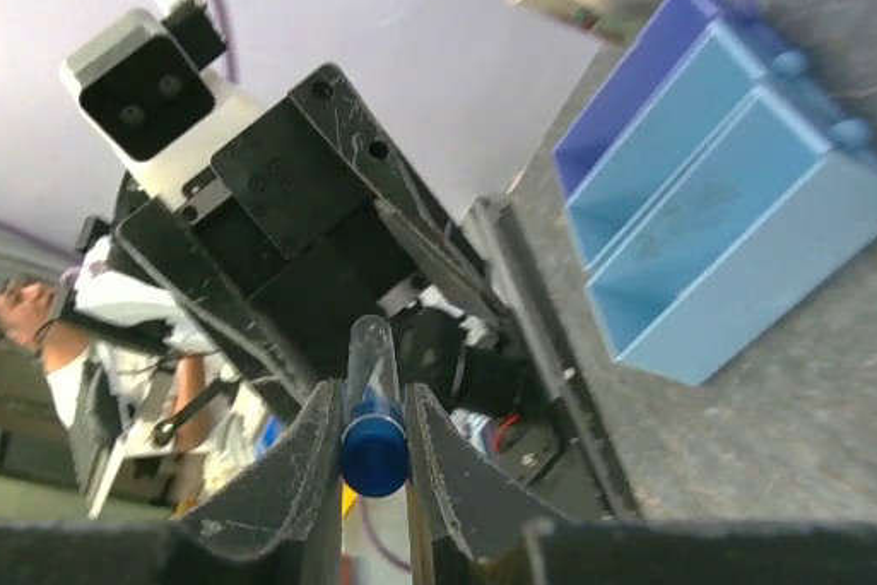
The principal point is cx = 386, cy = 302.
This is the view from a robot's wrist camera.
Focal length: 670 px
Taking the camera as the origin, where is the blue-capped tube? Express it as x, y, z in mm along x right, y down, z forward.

[-2, 28, 130]

